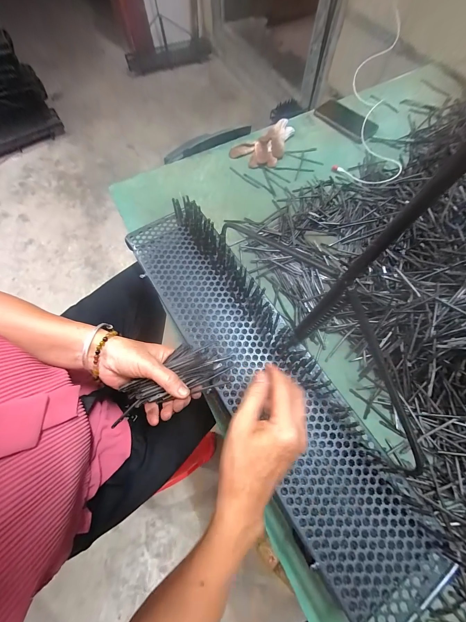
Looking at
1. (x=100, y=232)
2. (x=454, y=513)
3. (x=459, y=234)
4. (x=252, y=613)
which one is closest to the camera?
(x=454, y=513)

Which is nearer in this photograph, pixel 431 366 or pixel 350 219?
pixel 431 366

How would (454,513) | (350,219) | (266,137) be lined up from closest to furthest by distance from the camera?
(454,513) < (350,219) < (266,137)

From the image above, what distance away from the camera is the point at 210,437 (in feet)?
2.80

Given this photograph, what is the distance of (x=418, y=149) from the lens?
59.2 cm

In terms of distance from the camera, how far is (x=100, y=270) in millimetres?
1229

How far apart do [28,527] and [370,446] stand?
35.0cm

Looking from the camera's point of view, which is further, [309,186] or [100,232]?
[100,232]

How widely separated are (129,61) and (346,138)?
223.5cm

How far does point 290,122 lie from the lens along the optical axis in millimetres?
636

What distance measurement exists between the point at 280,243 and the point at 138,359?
366 mm

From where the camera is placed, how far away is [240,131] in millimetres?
612

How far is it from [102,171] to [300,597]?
6.214ft

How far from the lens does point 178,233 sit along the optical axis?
1.395 ft

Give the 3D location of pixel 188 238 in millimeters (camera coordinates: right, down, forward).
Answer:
(-77, -126, 418)

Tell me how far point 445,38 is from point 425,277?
1056mm

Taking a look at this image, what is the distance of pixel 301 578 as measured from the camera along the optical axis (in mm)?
319

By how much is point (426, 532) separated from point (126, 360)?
15.40 inches

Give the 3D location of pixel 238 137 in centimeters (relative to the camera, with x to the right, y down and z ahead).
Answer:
(1.3, -44.6, 61.4)

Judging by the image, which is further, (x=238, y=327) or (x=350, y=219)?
(x=350, y=219)

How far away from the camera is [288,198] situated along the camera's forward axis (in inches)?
21.83

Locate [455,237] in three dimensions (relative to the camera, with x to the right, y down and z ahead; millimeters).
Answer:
(399, -132, 428)

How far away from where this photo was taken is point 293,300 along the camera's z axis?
45.5 centimetres
